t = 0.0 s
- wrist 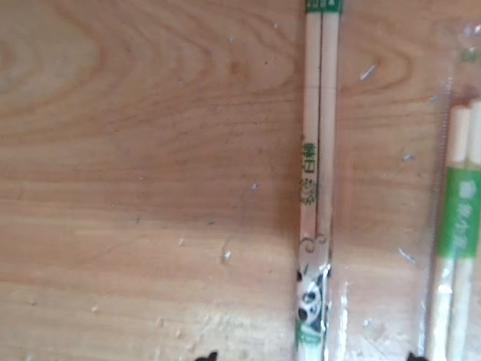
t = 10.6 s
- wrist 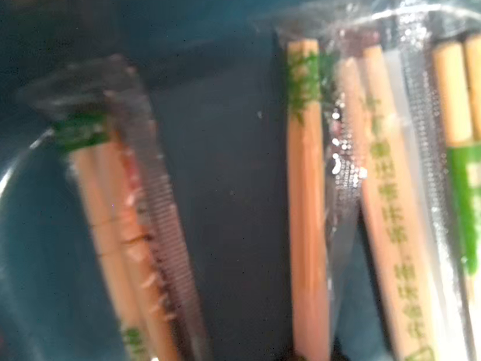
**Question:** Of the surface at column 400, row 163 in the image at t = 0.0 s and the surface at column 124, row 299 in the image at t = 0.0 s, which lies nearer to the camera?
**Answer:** The surface at column 400, row 163 in the image at t = 0.0 s

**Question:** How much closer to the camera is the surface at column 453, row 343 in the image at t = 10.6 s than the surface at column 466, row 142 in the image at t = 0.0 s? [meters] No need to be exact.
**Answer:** 0.04m

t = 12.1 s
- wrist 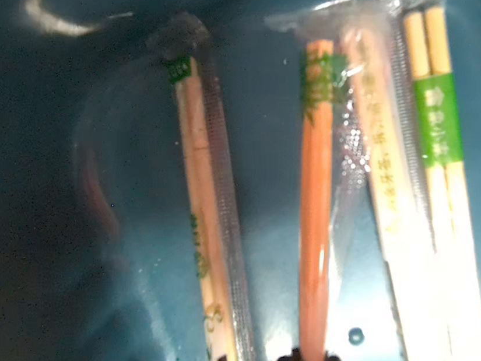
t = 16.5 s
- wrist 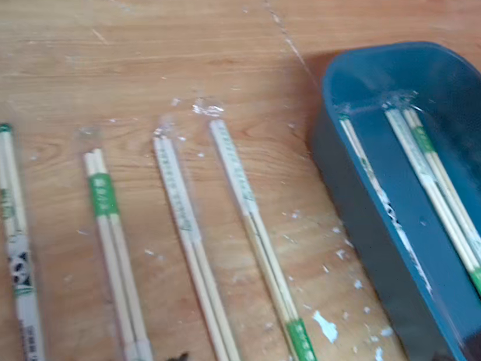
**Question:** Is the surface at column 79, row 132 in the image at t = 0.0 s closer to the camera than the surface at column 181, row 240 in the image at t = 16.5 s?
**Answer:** Yes

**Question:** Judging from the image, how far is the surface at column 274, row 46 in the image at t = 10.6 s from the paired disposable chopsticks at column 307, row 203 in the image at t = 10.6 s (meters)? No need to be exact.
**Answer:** 0.03m

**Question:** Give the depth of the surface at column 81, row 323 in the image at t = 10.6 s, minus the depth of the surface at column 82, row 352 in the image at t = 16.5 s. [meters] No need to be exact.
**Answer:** -0.13m

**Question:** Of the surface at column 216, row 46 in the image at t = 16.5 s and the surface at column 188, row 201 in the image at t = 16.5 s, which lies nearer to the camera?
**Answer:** The surface at column 188, row 201 in the image at t = 16.5 s

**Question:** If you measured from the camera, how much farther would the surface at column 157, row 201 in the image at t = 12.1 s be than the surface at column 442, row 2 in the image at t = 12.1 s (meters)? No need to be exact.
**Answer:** 0.03m

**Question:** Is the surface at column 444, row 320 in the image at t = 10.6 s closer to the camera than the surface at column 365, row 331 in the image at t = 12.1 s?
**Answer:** Yes

